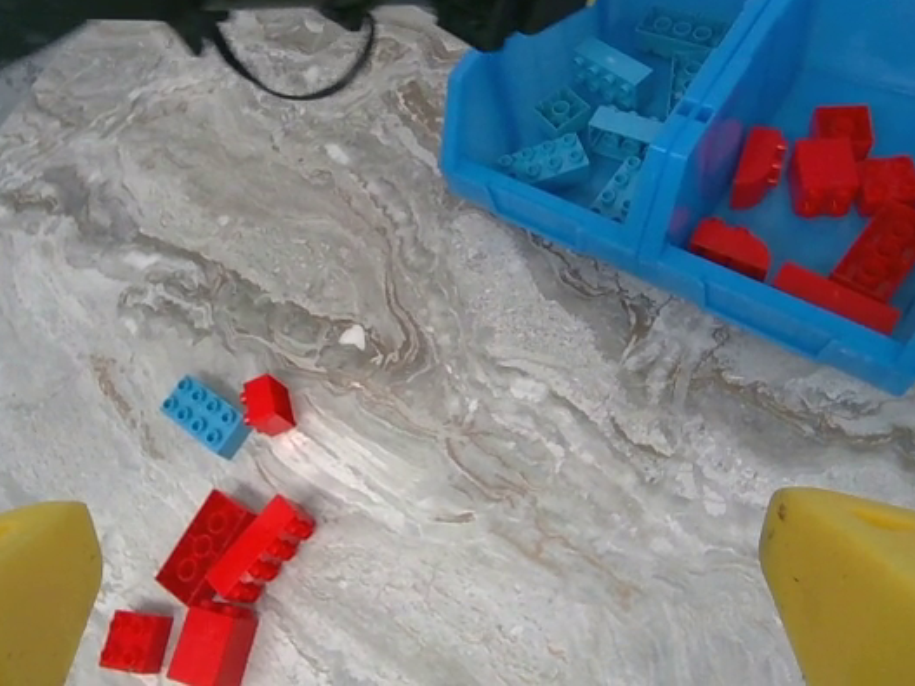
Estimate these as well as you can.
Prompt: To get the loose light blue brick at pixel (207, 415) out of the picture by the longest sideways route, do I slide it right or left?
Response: Right

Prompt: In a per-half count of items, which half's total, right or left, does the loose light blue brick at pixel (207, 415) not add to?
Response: Right

